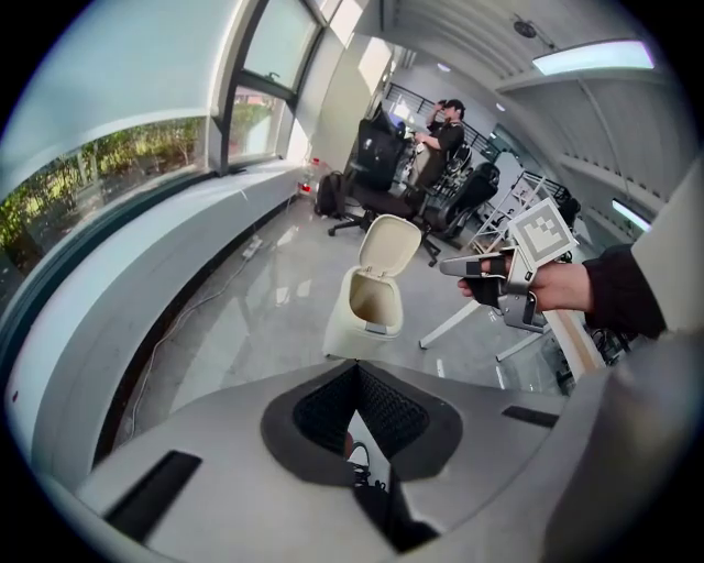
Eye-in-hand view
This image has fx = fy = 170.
Q1. Is the lid seen at 392,241 small enough across to fit a 44 cm opening?
A1. yes

Q2. Of the two, the bin seen at 367,311 and the lid seen at 392,241, which is closest to the camera?
A2. the lid

